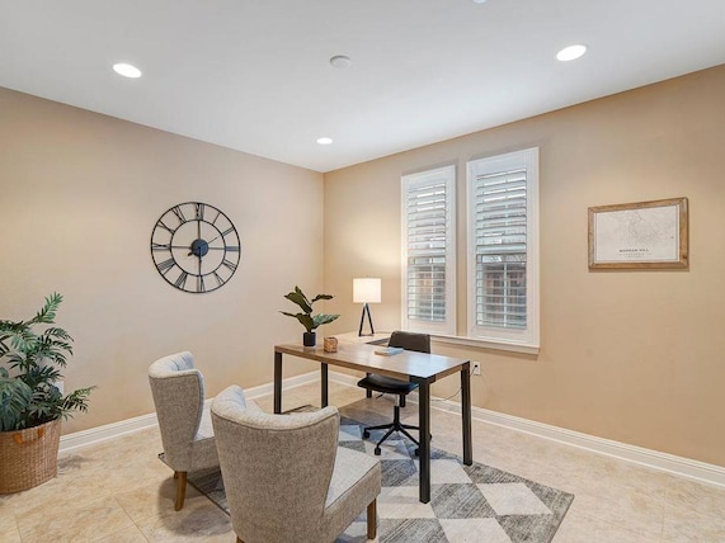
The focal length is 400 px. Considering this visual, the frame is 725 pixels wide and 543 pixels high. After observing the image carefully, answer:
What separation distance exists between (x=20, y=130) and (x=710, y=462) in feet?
17.7

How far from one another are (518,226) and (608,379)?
4.62 feet

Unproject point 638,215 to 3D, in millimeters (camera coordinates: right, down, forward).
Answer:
(2010, -412, 2935)

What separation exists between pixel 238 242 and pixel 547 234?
3.05m

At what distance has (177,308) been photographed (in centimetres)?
384

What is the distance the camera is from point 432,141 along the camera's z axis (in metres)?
4.07

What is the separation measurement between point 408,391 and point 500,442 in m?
0.93

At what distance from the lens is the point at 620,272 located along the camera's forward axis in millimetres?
3022

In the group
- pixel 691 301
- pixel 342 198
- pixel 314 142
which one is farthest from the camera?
pixel 342 198

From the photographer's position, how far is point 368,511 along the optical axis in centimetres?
216

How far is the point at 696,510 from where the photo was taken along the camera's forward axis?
2.40m

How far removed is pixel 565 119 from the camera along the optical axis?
327 cm

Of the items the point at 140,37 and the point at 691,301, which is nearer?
the point at 140,37

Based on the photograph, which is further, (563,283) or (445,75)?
(563,283)

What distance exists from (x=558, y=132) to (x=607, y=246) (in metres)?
1.02

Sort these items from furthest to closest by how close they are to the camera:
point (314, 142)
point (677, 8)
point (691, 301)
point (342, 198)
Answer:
1. point (342, 198)
2. point (314, 142)
3. point (691, 301)
4. point (677, 8)

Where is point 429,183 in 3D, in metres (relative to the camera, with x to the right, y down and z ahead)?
(0.70, -0.91, 4.16)

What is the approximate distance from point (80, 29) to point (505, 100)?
285 cm

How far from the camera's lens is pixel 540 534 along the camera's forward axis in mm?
2184

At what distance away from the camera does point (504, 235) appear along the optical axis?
3623 millimetres

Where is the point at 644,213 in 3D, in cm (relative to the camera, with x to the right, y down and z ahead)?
(204, -42, 291)

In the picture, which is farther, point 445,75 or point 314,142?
point 314,142

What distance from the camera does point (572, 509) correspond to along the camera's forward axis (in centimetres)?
240
